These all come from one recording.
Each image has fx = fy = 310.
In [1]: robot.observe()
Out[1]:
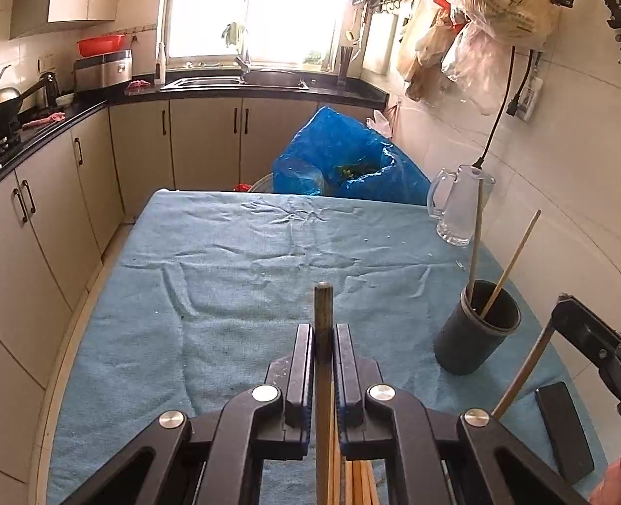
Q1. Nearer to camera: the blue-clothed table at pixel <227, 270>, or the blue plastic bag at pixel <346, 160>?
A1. The blue-clothed table

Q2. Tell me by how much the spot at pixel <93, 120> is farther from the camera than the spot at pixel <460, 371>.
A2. About 73.5 cm

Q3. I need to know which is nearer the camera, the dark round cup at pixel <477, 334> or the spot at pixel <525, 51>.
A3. The dark round cup at pixel <477, 334>

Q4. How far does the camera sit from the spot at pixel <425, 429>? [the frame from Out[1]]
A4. About 6.3 cm

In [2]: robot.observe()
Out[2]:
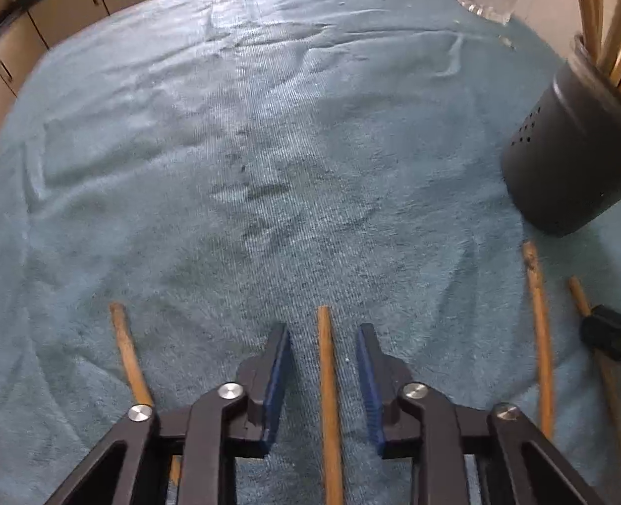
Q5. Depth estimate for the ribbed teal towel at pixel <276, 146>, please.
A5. About 16.3 cm

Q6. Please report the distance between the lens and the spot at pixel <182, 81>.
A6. About 18.8 cm

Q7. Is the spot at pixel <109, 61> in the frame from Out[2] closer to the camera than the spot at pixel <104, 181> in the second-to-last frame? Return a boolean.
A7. True

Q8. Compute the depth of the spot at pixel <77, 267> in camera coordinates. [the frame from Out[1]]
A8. About 107.5 cm

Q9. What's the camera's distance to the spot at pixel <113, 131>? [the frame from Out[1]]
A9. About 126.9 cm

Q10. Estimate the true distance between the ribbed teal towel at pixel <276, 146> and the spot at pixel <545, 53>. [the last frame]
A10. About 36.9 cm

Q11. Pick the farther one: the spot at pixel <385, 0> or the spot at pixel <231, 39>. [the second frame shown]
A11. The spot at pixel <385, 0>

